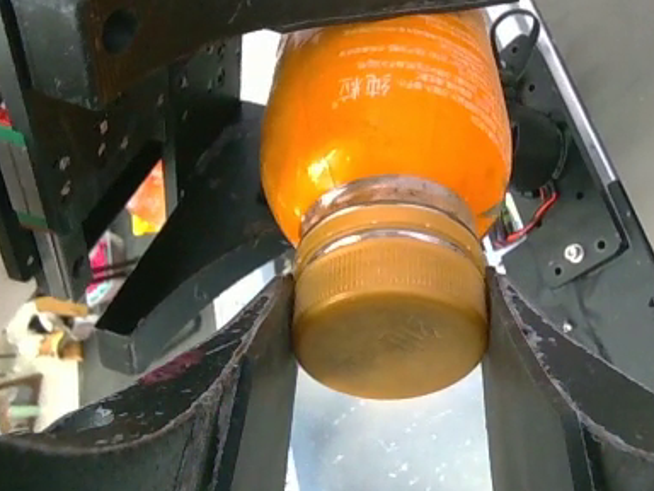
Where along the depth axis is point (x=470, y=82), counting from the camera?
14.7 cm
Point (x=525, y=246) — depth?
50.0 cm
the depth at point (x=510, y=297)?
12.4 cm
